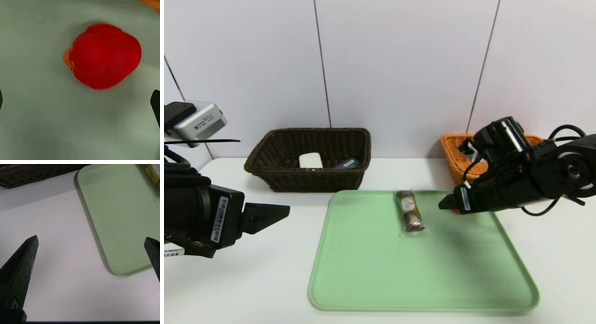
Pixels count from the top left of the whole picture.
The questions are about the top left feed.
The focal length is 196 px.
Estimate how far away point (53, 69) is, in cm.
16.2
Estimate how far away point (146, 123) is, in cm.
15.8
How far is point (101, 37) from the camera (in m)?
0.13
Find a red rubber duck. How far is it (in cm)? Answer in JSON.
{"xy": [104, 55], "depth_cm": 12.4}
